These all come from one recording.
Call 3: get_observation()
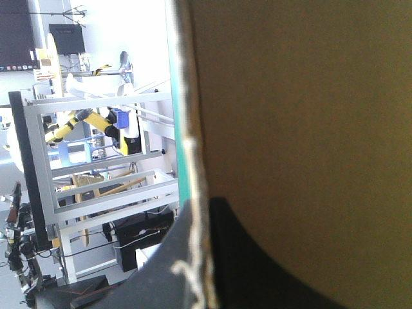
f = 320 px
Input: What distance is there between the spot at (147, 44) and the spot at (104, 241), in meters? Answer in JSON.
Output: {"value_m": 1.78}
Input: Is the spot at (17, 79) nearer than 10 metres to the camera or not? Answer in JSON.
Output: {"value": true}
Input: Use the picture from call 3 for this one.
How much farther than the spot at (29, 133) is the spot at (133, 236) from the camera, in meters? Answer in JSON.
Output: {"value_m": 0.29}
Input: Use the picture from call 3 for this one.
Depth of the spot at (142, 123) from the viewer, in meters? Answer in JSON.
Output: {"value_m": 3.03}
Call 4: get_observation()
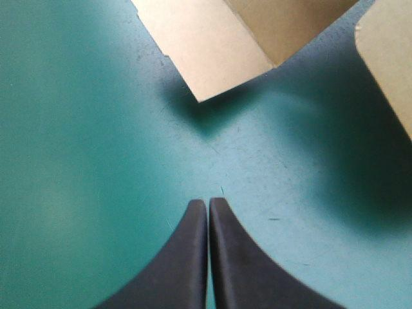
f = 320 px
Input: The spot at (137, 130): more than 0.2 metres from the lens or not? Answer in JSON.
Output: {"value": true}
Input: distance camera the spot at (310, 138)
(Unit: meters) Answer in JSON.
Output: {"value_m": 0.31}
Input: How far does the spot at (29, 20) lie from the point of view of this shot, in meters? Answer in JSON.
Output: {"value_m": 0.48}
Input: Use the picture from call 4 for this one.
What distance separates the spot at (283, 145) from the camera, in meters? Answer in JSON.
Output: {"value_m": 0.31}
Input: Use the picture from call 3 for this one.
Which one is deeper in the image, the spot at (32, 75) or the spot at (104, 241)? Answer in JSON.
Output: {"value": "spot at (32, 75)"}
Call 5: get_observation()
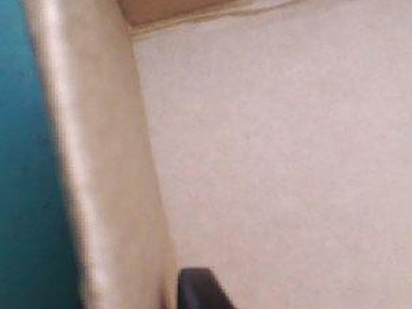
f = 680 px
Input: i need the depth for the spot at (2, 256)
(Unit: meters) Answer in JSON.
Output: {"value_m": 0.18}
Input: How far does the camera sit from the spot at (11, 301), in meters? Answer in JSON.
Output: {"value_m": 0.18}
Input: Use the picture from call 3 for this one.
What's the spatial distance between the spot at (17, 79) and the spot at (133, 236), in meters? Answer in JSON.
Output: {"value_m": 3.78}
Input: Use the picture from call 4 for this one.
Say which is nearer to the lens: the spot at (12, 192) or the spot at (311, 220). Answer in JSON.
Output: {"value": "spot at (311, 220)"}
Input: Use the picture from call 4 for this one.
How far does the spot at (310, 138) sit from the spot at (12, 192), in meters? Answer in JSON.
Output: {"value_m": 0.30}
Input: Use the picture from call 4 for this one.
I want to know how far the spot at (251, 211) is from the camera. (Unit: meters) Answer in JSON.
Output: {"value_m": 0.28}
